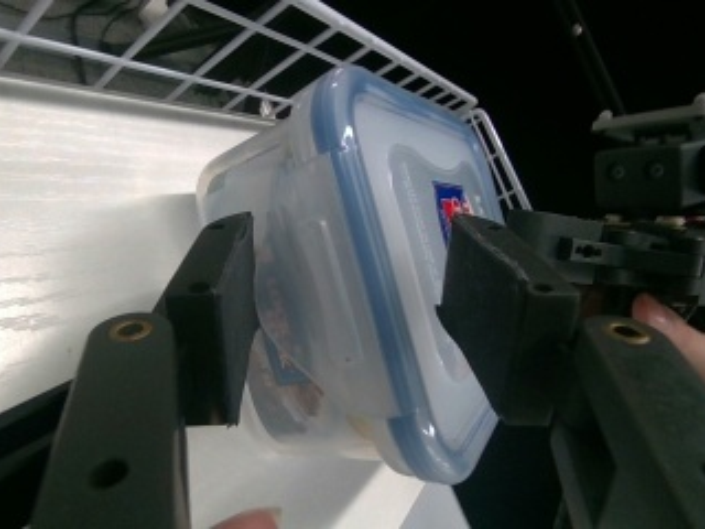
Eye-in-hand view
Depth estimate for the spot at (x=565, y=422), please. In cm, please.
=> 7.7 centimeters
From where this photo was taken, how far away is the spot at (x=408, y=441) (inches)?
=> 5.1 inches
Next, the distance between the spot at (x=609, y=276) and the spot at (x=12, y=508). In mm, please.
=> 196 millimeters
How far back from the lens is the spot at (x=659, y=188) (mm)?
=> 235 millimeters
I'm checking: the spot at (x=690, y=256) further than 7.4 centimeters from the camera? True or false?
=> true
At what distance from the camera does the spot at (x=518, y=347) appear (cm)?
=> 8.1 centimeters
